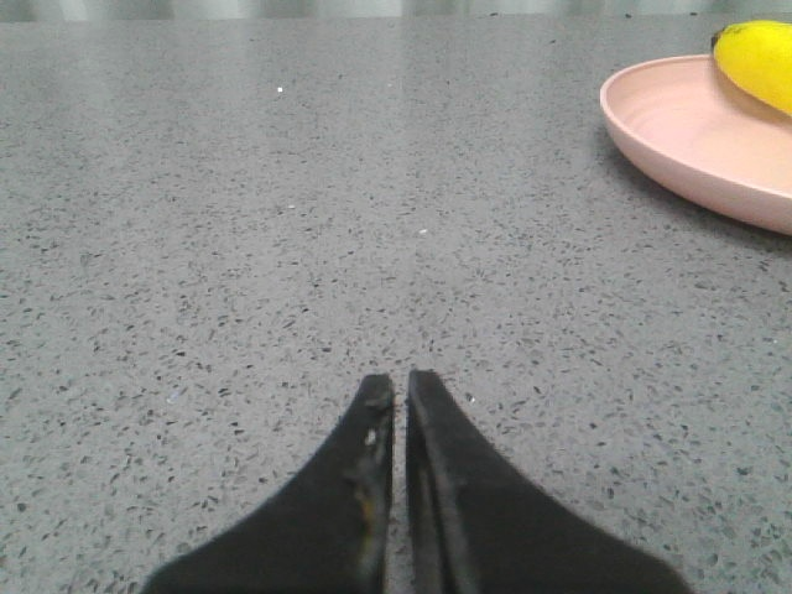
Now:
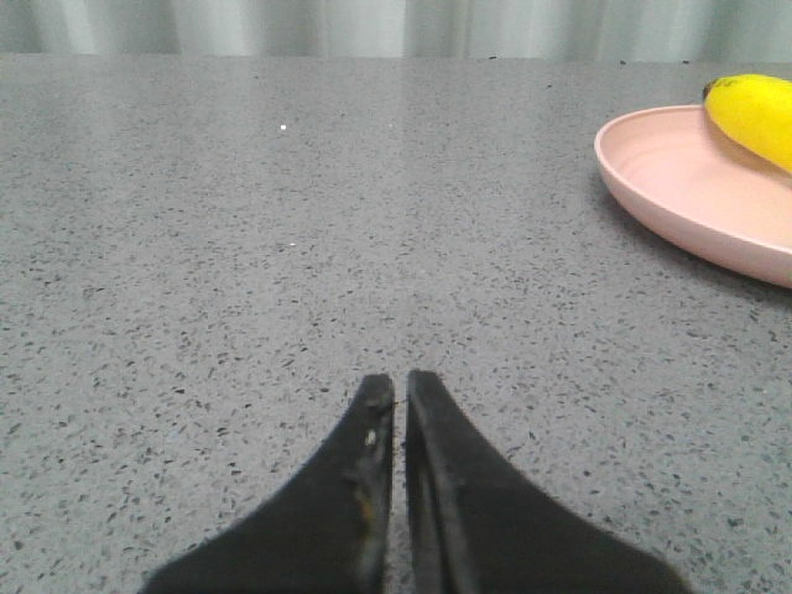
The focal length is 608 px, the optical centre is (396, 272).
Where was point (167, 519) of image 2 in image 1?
[170, 478]
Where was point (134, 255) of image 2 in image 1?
[131, 221]
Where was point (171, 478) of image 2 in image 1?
[173, 439]
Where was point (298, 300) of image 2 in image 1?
[299, 261]
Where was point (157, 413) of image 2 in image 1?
[158, 376]
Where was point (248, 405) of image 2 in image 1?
[249, 366]
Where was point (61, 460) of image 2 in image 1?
[62, 424]
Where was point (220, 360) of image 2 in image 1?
[221, 323]
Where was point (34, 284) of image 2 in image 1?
[30, 251]
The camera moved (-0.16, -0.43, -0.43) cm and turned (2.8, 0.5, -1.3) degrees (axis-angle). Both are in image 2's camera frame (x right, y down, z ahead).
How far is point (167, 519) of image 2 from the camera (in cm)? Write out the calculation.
In image 1: (170, 478)
Lens distortion: small
Without the rotation = (170, 478) rotated by (-2.8, -0.5, 1.3) degrees = (155, 507)
Shift in x = 155 - 167 = -12 px
Pixels from centre = 155 - 396 = -241 px
Depth = (focal length * move right - pixels from centre * move ahead) / shift = (608 * (-0.16) - (-241) * (-0.43)) / (-12) = (-97.28 - 103.63) / (-12) = -200.91 / (-12) = 16.7 cm
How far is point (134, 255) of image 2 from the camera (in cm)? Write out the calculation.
In image 1: (131, 221)
Lens distortion: small
Without the rotation = (131, 221) rotated by (-2.8, -0.5, 1.3) degrees = (126, 245)
Shift in y = 245 - 255 = -10 px
Pixels from centre = 245 - 272 = -27 px
Depth = (focal length * move down - pixels from centre * move ahead) / shift = (608 * (-0.43) - (-27) * (-0.43)) / (-10) = (-261.44 - 11.61) / (-10) = -273.05 / (-10) = 27.3 cm
